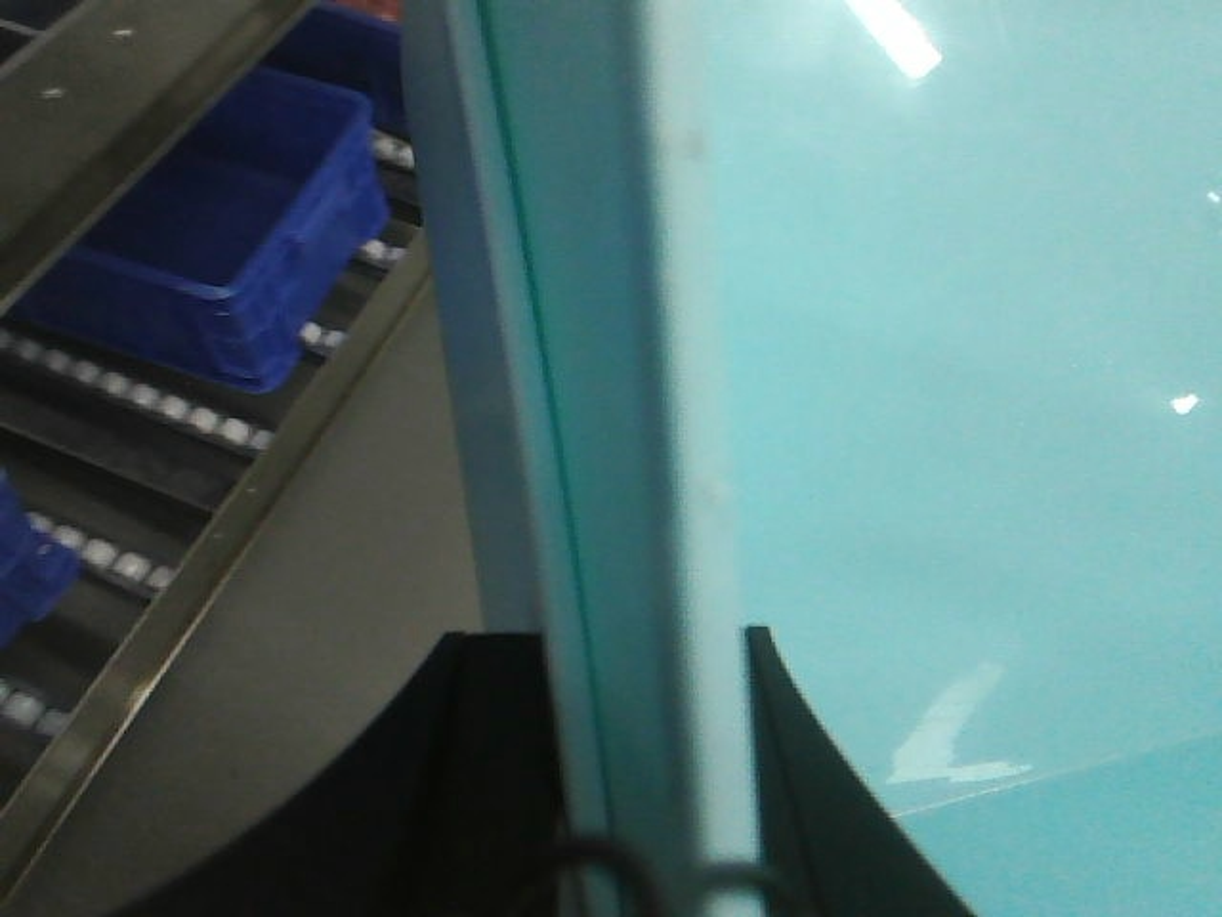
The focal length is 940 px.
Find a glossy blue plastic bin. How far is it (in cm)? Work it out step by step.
Pixel: (214, 209)
Edges: (137, 356), (369, 118)
Apparent size = sqrt((369 - 137)^2 + (356 - 118)^2) = 332 px
Real size ≈ 34.7 cm
Depth = focal length * real size / apparent size = 940 * 34.7 / 332 = 98.2 cm
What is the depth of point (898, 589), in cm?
19.5
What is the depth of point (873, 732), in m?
0.211
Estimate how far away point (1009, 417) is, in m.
0.189
